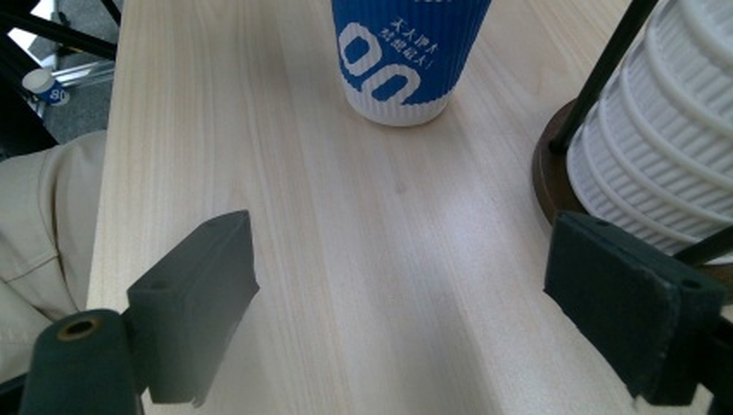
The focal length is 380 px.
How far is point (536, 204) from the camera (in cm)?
17.1
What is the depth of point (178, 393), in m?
0.067
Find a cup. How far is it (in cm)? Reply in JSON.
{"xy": [405, 38], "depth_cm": 14.6}
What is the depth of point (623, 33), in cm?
11.8
